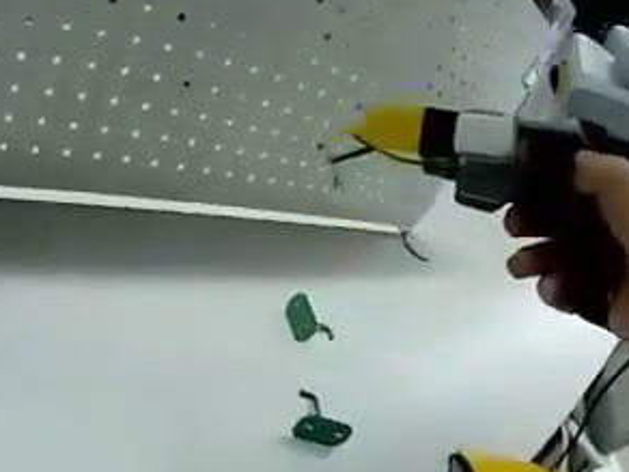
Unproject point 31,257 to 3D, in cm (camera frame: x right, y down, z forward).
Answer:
(-20.3, 1.5, 28.4)

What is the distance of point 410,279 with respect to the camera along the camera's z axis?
1.887ft

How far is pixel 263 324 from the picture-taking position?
370 mm

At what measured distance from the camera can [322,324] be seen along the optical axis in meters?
0.413

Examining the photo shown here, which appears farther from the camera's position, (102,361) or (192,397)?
(192,397)

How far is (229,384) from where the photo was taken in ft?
1.002

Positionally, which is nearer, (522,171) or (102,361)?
(522,171)

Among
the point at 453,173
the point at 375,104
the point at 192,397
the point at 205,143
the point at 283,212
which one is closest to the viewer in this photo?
the point at 453,173

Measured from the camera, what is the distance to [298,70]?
0.375 meters

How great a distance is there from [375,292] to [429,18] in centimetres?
29.3

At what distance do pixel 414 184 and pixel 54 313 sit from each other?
46.6 centimetres

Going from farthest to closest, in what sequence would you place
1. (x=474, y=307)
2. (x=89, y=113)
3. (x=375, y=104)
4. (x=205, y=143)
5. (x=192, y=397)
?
(x=474, y=307) → (x=375, y=104) → (x=205, y=143) → (x=89, y=113) → (x=192, y=397)

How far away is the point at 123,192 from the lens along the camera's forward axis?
1.224 ft

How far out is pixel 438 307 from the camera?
562 mm

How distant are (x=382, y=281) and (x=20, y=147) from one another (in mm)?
403

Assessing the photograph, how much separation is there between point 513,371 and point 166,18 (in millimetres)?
568

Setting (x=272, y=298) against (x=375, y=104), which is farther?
(x=375, y=104)

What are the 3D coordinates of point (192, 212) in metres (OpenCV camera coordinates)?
(-0.117, -0.023, 0.431)

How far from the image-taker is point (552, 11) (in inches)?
155.83

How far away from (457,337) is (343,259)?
176 mm

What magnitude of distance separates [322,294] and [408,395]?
0.426 feet

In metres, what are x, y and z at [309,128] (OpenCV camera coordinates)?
(-0.003, -0.102, 0.431)

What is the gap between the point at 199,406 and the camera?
10.98 inches
